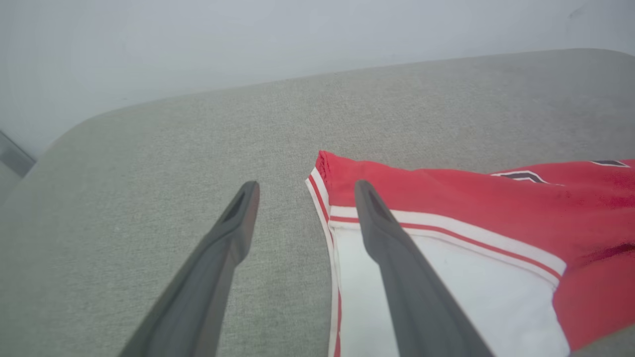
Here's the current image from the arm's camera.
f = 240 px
For this photo, is the garment located at column 471, row 233 or the point at column 234, row 240 closer to the camera?
Answer:
The point at column 234, row 240.
which one closer to camera, the point at column 372, row 245 or the point at column 502, row 61?
Answer:
The point at column 372, row 245.
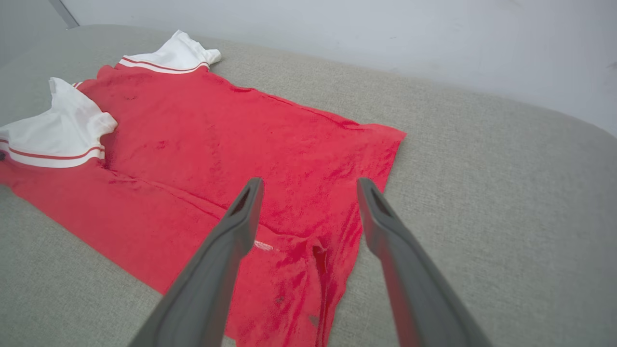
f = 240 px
For this photo, is the point at column 81, row 176 or the point at column 111, row 30 closer to the camera?
Answer:
The point at column 81, row 176.
which one closer to camera, the garment located at column 216, row 144 or the point at column 527, row 311?
Answer:
The point at column 527, row 311.
